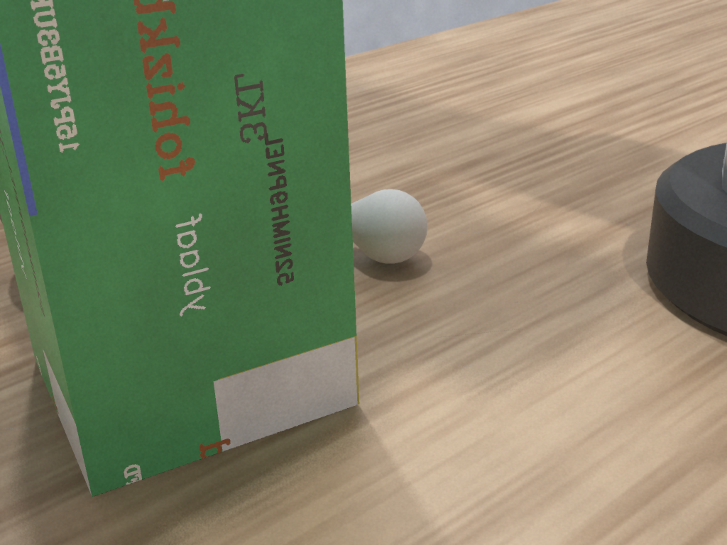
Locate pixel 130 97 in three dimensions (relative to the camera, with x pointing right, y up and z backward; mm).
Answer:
(-48, 36, -198)

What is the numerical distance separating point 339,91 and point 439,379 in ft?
0.313

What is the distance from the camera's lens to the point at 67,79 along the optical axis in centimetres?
19.1

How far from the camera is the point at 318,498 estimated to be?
0.234m

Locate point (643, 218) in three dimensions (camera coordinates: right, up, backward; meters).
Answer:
(0.107, 0.020, -0.364)

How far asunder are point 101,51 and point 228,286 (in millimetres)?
64

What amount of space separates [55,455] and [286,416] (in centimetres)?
6.2

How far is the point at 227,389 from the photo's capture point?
242 mm

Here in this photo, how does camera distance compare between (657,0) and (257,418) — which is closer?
(257,418)

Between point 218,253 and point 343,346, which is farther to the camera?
point 343,346

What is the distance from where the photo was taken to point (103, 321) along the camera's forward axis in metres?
0.217

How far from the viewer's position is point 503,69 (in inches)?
21.05

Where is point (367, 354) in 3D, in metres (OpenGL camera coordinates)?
(0.001, -0.025, -0.289)

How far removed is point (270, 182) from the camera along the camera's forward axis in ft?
0.731

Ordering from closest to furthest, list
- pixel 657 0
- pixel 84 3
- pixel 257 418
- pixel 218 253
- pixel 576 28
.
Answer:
pixel 84 3 < pixel 218 253 < pixel 257 418 < pixel 576 28 < pixel 657 0

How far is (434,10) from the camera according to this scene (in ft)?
3.470

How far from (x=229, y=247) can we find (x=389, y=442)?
6.9 centimetres

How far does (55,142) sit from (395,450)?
116mm

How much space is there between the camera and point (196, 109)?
20.6cm

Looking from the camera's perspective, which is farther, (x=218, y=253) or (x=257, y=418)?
(x=257, y=418)

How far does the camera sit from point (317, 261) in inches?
9.39

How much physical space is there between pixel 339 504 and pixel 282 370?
0.124 ft

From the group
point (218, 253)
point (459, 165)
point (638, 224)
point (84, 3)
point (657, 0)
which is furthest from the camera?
point (657, 0)
